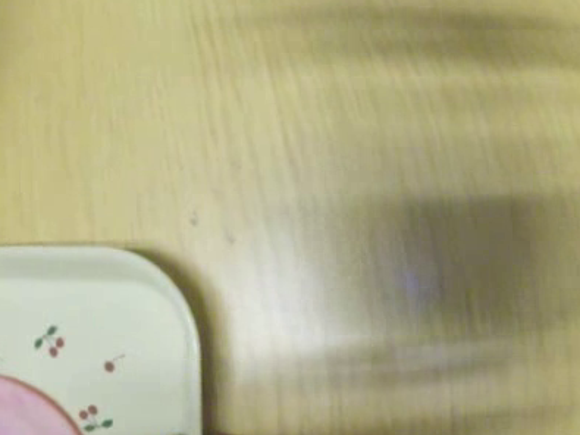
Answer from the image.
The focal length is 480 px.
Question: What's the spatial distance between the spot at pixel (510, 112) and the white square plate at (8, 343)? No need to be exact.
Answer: ~8 in.

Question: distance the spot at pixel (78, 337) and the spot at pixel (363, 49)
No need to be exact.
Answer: ~6 in.

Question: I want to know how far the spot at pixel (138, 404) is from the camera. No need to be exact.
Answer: ~5 in.

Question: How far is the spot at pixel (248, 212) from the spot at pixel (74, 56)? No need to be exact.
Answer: ~4 in.

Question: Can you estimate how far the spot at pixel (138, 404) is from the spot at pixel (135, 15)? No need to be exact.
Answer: ~6 in.

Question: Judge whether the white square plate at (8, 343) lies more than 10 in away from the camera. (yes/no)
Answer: No.

